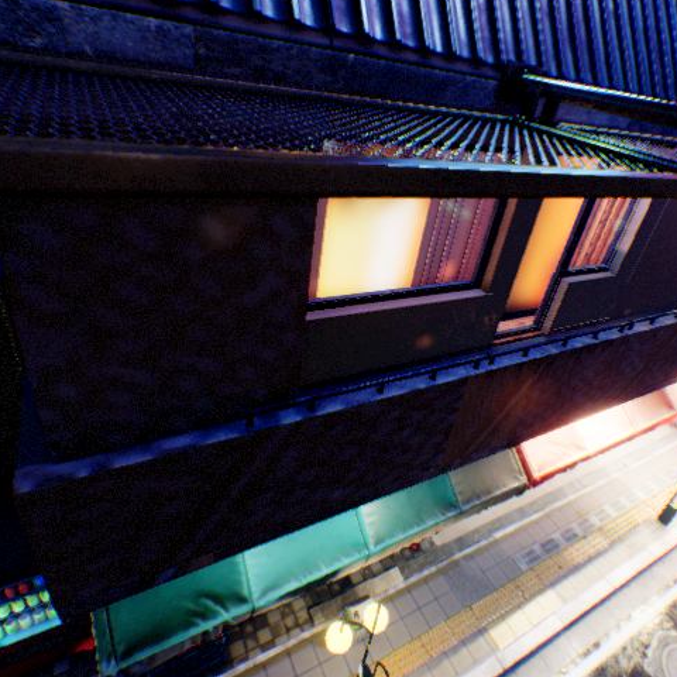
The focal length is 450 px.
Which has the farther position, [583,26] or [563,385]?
[563,385]

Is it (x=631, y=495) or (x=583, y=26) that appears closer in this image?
(x=583, y=26)

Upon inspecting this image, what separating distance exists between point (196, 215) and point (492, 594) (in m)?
8.07

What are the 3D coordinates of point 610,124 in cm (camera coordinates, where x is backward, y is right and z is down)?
(-284, 185, -146)

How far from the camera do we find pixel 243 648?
22.2 ft

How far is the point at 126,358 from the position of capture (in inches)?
90.8

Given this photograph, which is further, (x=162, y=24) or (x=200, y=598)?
(x=200, y=598)

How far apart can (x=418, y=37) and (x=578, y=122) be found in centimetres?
134

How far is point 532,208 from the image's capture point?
185 inches

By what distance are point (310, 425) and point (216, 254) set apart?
4.30ft

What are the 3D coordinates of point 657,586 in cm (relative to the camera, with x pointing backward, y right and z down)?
(-817, 602, 464)

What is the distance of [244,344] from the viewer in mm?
2560

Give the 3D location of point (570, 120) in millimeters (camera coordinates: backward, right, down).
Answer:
(-2669, 1475, -1386)

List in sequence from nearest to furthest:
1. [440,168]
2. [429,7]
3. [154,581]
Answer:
1. [440,168]
2. [429,7]
3. [154,581]

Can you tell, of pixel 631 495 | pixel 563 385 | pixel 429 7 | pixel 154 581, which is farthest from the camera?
pixel 631 495

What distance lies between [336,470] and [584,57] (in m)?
3.22

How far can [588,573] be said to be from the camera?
26.4 feet

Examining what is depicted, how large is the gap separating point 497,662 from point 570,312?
17.5 feet

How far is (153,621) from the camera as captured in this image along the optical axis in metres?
4.39

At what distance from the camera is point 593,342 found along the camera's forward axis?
418cm

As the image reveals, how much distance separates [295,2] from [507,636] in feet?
27.9

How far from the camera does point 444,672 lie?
21.8 ft

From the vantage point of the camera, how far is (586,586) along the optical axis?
7863 millimetres
